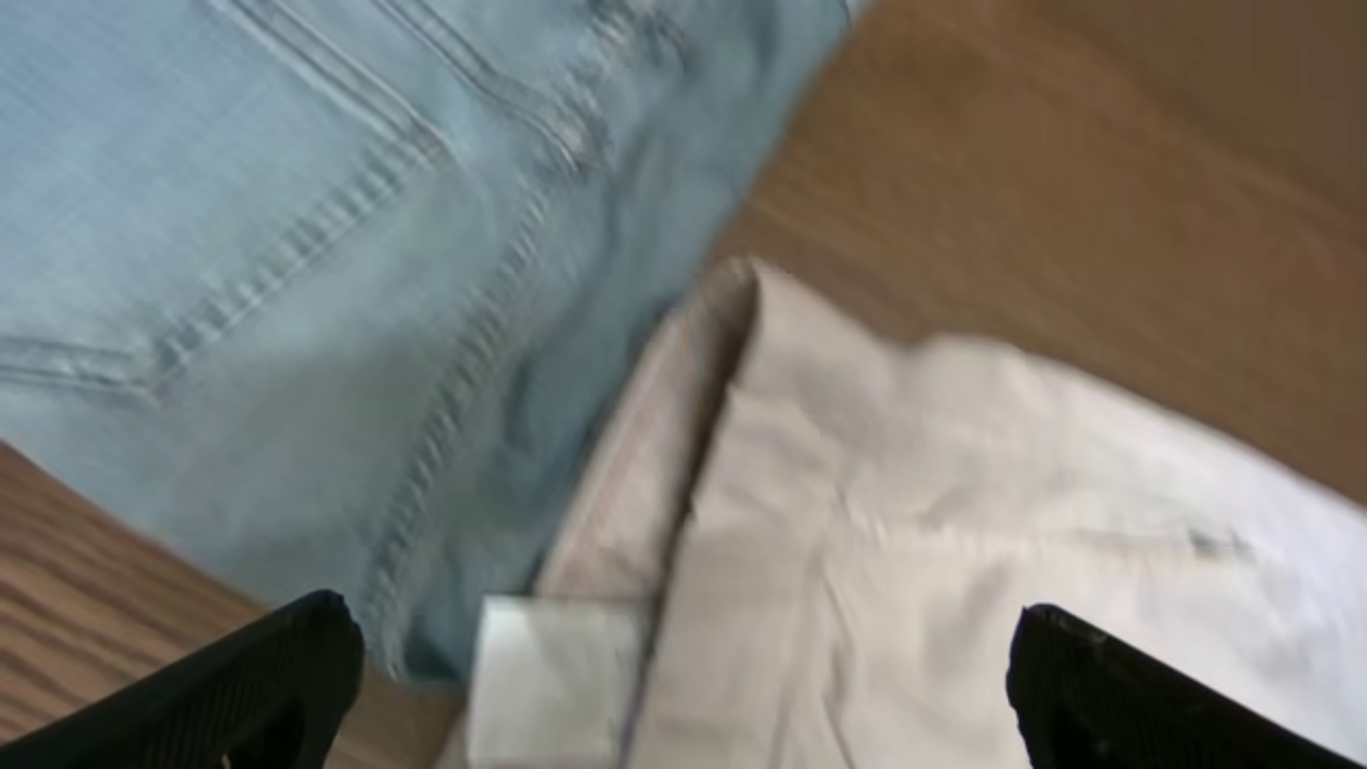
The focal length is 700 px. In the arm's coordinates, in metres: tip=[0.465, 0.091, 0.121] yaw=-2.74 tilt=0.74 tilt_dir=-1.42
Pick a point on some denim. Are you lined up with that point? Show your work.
Denim: at (368, 206)
Where the gripper would land, going straight down: (602, 598)
Gap right in the image ~ -0.072 m
Gap up in the image ~ 0.105 m
Image right, in the arm's axes = (cos(yaw), sin(yaw)) = (cos(-2.74), sin(-2.74)) = (-0.920, -0.391)
Image up, in the arm's axes = (-sin(yaw), cos(yaw)) = (0.391, -0.920)
Move = gap right * image right + gap up * image up = -0.072 * (-0.920, -0.391) + 0.105 * (0.391, -0.920) = (0.107, -0.068) m
Goal = tip + move = (0.465, 0.091) + (0.107, -0.068) = (0.572, 0.023) m
Distance to move = sqrt(0.107**2 + (-0.068)**2) = 0.127 m
Lined up (within 0.02 m)? 0.127 >= 0.02, so no
